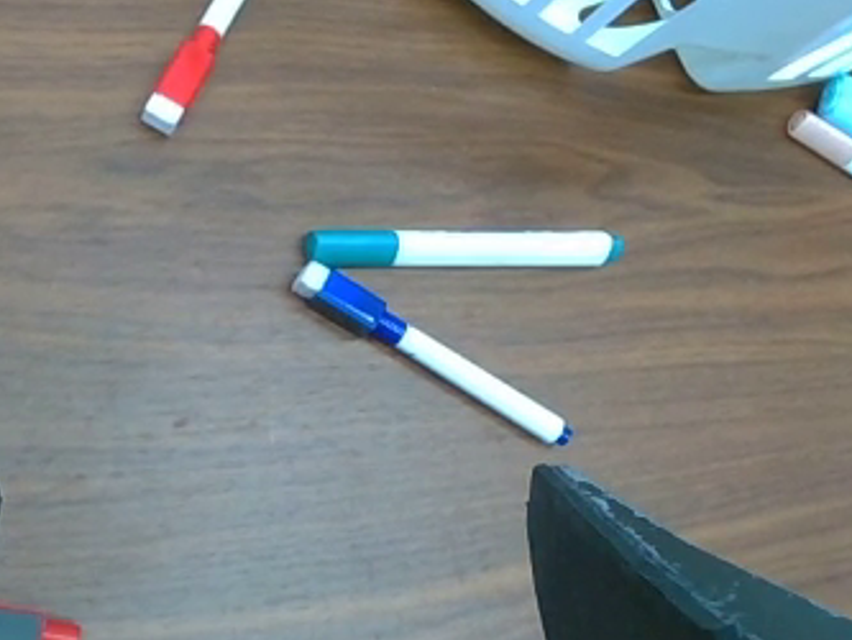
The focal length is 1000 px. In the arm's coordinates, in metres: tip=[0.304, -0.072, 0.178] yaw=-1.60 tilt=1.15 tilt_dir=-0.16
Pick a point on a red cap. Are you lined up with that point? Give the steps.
Red cap: at (60, 633)
Going straight down, the gripper lands at: (118, 552)
Gap right in the image: about -0.016 m
Gap up in the image: about -0.023 m
Image right, in the arm's axes = (cos(yaw), sin(yaw)) = (cos(-1.60), sin(-1.60)) = (-0.029, -1.000)
Image up, in the arm's axes = (-sin(yaw), cos(yaw)) = (1.000, -0.029)
Move = gap right * image right + gap up * image up = -0.016 * (-0.029, -1.000) + (-0.023) * (1.000, -0.029) = (-0.023, 0.017) m
Goal = tip + move = (0.304, -0.072) + (-0.023, 0.017) = (0.281, -0.055) m
Distance to move = sqrt((-0.023)^2 + 0.017^2) = 0.029 m
Lined up (within 0.02 m)? 0.029 >= 0.02, so no
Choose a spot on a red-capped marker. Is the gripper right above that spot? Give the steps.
Red-capped marker: at (185, 75)
Going straight down, the gripper lands at: (118, 552)
Gap right in the image: about 0.010 m
Gap up in the image: about 0.154 m
Image right, in the arm's axes = (cos(yaw), sin(yaw)) = (cos(-1.60), sin(-1.60)) = (-0.029, -1.000)
Image up, in the arm's axes = (-sin(yaw), cos(yaw)) = (1.000, -0.029)
Move = gap right * image right + gap up * image up = 0.010 * (-0.029, -1.000) + 0.154 * (1.000, -0.029) = (0.154, -0.014) m
Goal = tip + move = (0.304, -0.072) + (0.154, -0.014) = (0.458, -0.086) m
Distance to move = sqrt(0.154^2 + (-0.014)^2) = 0.155 m
Lined up (within 0.02 m)? 0.155 >= 0.02, so no
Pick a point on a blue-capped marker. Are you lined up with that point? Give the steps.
Blue-capped marker: at (333, 293)
Going straight down, the gripper lands at: (118, 552)
Gap right in the image: about 0.064 m
Gap up in the image: about 0.084 m
Image right, in the arm's axes = (cos(yaw), sin(yaw)) = (cos(-1.60), sin(-1.60)) = (-0.029, -1.000)
Image up, in the arm's axes = (-sin(yaw), cos(yaw)) = (1.000, -0.029)
Move = gap right * image right + gap up * image up = 0.064 * (-0.029, -1.000) + 0.084 * (1.000, -0.029) = (0.082, -0.066) m
Goal = tip + move = (0.304, -0.072) + (0.082, -0.066) = (0.386, -0.138) m
Distance to move = sqrt(0.082^2 + (-0.066)^2) = 0.105 m
Lined up (within 0.02 m)? 0.105 >= 0.02, so no
